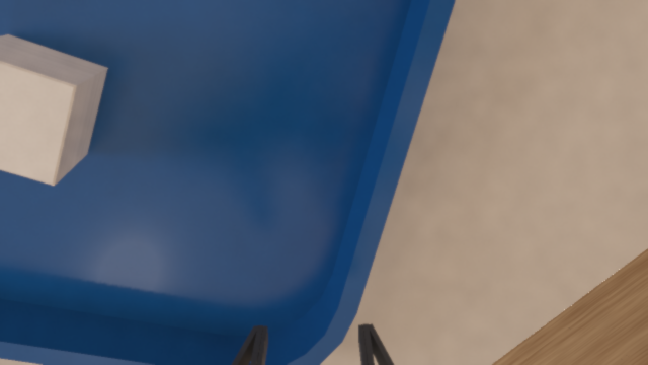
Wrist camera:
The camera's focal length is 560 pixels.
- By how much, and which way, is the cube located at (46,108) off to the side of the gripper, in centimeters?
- That's 7.2 centimeters left.
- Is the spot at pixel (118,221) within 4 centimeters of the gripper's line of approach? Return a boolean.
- false
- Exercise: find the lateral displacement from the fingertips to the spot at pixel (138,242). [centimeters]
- Around 6.3 centimeters left.
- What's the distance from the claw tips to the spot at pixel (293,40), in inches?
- About 3.6 inches.
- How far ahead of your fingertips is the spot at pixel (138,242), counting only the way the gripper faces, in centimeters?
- 3.6 centimeters or so.
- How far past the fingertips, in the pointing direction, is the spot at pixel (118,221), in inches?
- Still 1.4 inches.
